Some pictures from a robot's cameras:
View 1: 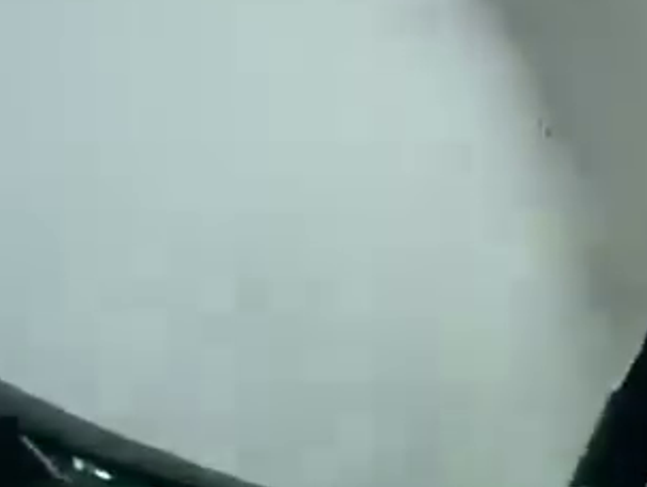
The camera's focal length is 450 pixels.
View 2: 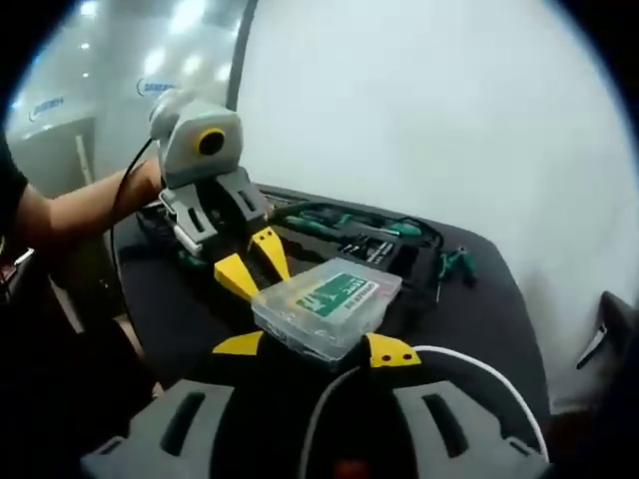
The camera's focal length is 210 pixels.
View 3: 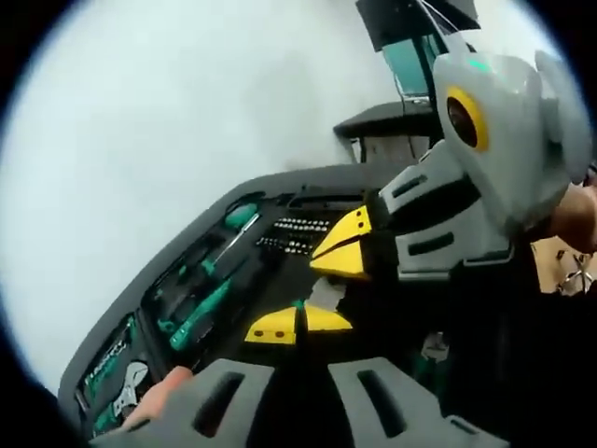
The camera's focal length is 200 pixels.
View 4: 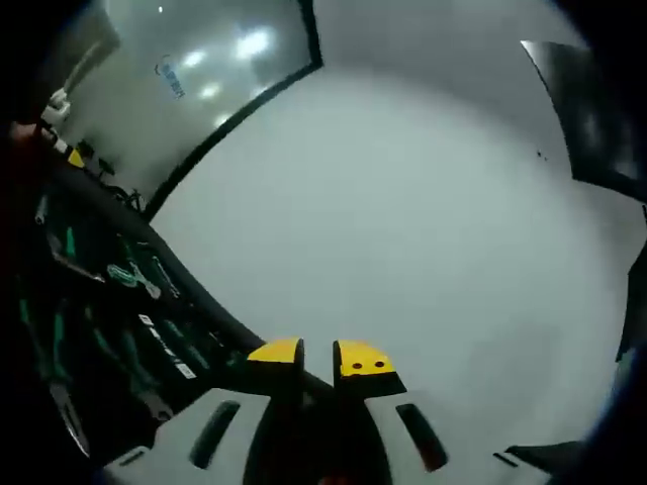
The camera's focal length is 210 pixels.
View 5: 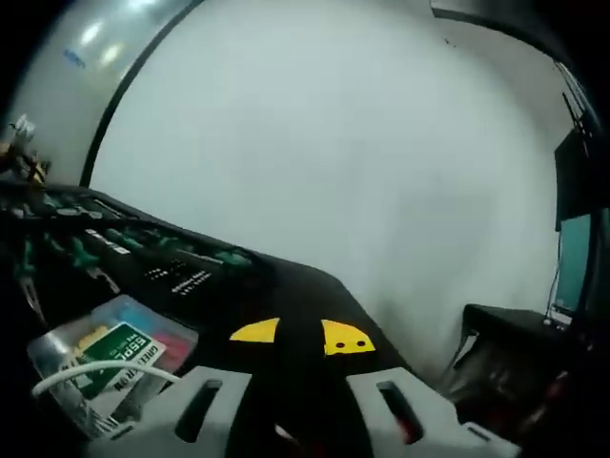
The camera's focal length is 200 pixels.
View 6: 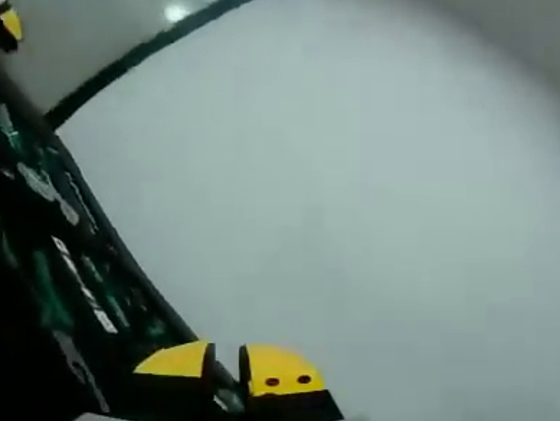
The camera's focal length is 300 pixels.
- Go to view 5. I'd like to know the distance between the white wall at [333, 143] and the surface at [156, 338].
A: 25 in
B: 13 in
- A
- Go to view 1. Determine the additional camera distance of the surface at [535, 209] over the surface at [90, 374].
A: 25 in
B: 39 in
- B
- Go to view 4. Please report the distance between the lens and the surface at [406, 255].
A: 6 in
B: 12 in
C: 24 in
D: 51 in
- C
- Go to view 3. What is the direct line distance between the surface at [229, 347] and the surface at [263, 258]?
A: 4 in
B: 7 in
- A
